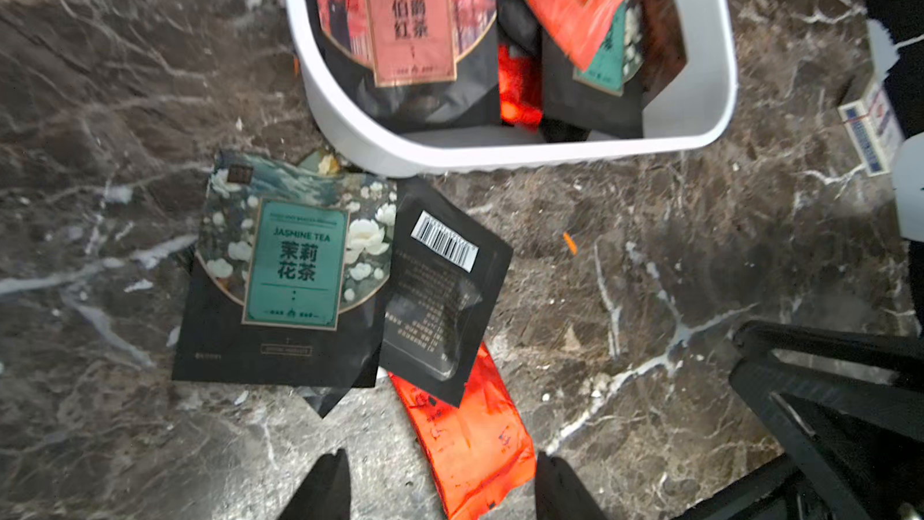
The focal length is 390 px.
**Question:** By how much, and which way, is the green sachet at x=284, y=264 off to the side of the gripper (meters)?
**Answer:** left 0.070m

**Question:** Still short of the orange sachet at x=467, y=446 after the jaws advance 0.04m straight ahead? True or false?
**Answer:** true

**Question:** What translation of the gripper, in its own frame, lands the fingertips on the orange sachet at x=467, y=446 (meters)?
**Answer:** right 0.007m / down 0.079m / forward 0.069m

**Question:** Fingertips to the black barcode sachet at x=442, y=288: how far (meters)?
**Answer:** 0.107m

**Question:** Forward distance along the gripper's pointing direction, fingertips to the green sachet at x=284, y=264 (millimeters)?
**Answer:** 80mm

